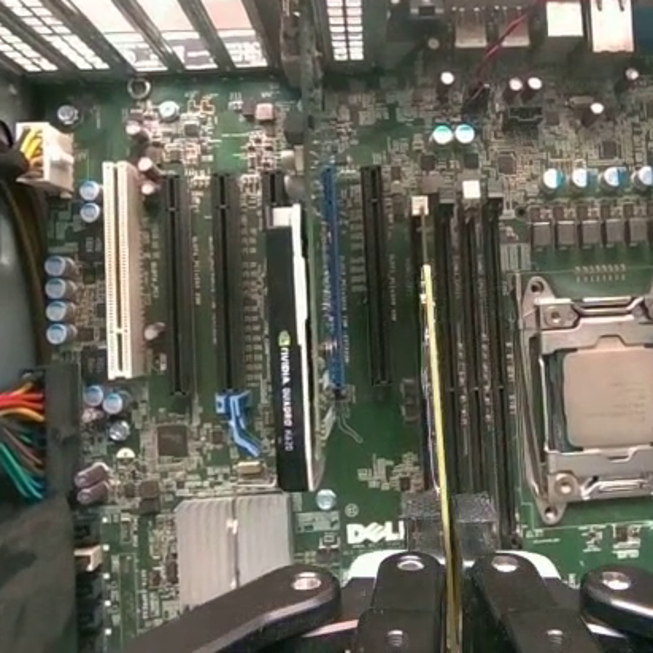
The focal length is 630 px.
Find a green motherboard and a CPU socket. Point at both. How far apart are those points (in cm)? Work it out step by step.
Green motherboard: at (240, 127), depth ≈ 26.6 cm
CPU socket: at (615, 426), depth ≈ 25.9 cm
Difference in the image plane ≈ 20.0 cm
Depth difference = 26.6 - 25.9 = 0.7 cm
Total distance = √(difference in the image plane² + depth difference²) = √(20.0² + 0.7²) = 20.0 cm
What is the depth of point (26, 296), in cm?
25.3
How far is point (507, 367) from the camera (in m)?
0.27
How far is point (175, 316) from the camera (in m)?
0.25
